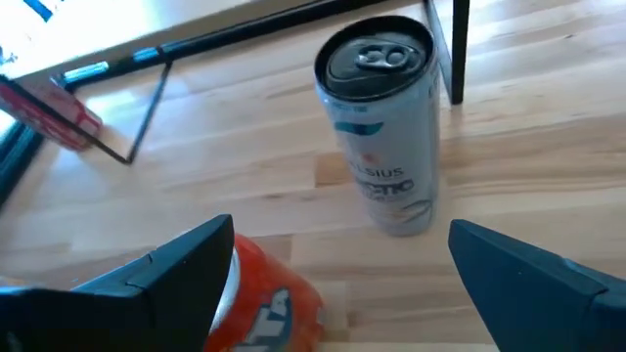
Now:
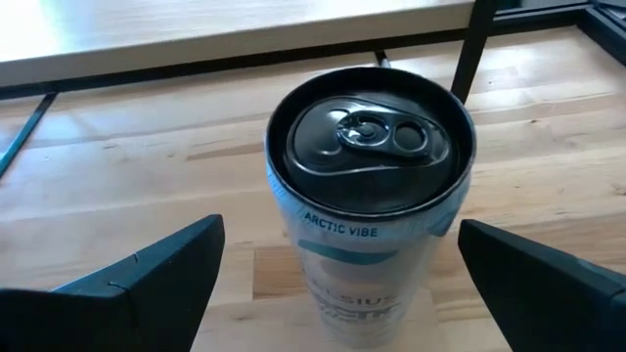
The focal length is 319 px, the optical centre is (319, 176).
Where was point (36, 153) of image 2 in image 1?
[166, 104]
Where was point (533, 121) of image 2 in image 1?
[570, 36]
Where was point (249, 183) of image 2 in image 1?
[312, 111]
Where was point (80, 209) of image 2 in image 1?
[198, 138]
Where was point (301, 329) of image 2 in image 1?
[348, 204]
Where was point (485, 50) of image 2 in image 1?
out of view
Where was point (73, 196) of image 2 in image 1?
[193, 130]
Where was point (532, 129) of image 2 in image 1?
[567, 43]
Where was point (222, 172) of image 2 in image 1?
[292, 105]
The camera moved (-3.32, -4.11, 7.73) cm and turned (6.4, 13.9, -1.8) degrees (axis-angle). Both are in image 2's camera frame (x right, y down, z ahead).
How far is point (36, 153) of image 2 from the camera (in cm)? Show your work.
Match in image 1: (166, 104)
Lens distortion: small
Corrected for the turn = (166, 104) rotated by (-6.4, -13.9, 1.8) degrees = (63, 125)
Parallax in y = 125 - 153 = -28 px
Pixels from centre = 125 - 176 = -51 px
Depth = (focal length * move down - pixels from centre * move ahead) / parallax = (319 * (-4.11) - (-51) * 7.73) / (-28) = (-1311.09 - (-394.23)) / (-28) = -916.86 / (-28) = 32.7 cm
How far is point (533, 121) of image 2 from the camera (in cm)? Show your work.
Match in image 1: (570, 36)
Lens distortion: small
Corrected for the turn = (570, 36) rotated by (-6.4, -13.9, 1.8) degrees = (460, 98)
Parallax in x = 460 - 533 = -73 px
Pixels from centre = 460 - 319 = 141 px
Depth = (focal length * move right - pixels from centre * move ahead) / parallax = (319 * (-3.32) - 141 * 7.73) / (-73) = (-1059.08 - 1089.93) / (-73) = -2149.01 / (-73) = 29.4 cm
